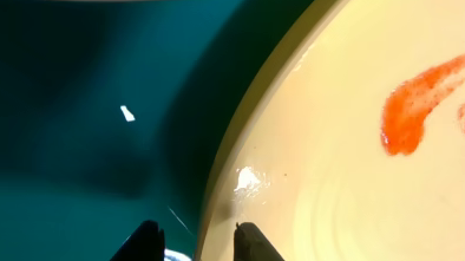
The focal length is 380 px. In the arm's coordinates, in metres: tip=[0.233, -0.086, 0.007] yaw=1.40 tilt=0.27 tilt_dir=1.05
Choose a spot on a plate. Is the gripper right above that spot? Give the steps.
Plate: at (410, 221)
Where the gripper would land: (181, 195)
Error right in the picture: about 0.084 m
Error up in the picture: about -0.030 m
Picture right, in the arm's axes = (cos(yaw), sin(yaw)) = (cos(1.40), sin(1.40)) = (0.170, 0.985)
Picture up, in the arm's axes = (-sin(yaw), cos(yaw)) = (-0.985, 0.170)
Move = error right * picture right + error up * picture up = 0.084 * (0.170, 0.985) + (-0.030) * (-0.985, 0.170) = (0.044, 0.078) m
Goal = tip + move = (0.233, -0.086) + (0.044, 0.078) = (0.277, -0.008) m
Length of the move = sqrt(0.044^2 + 0.078^2) = 0.090 m
Lined up (within 0.02 m)? 0.090 >= 0.02, so no
